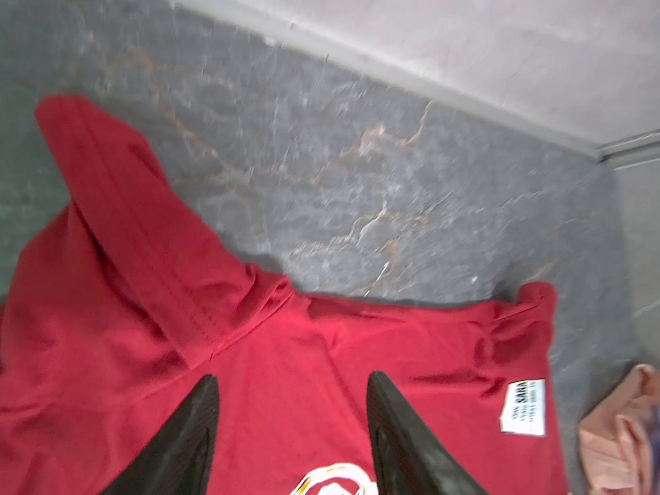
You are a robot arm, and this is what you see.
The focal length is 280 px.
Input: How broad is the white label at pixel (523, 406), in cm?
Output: Edge to edge, the white label at pixel (523, 406) spans 3.5 cm.
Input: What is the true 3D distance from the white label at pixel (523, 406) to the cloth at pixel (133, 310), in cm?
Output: The segment joining the white label at pixel (523, 406) and the cloth at pixel (133, 310) has a length of 32.5 cm.
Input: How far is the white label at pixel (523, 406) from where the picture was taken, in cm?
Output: The white label at pixel (523, 406) appears at a camera distance of 24.8 cm.
